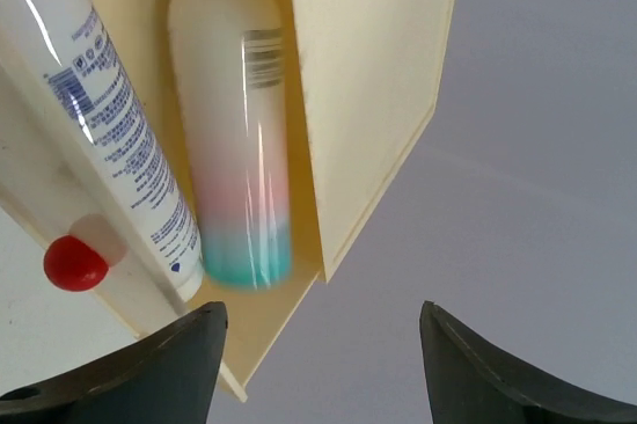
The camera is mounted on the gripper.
Question: How deep is the red knob at 74,267 relative to the fingertips, in the gripper's pointing direction? Answer in a sentence.
Answer: It's 0.3 in.

Question: The red knob at 74,267, relative to the gripper: left side or right side? Tell me briefly.
Answer: left

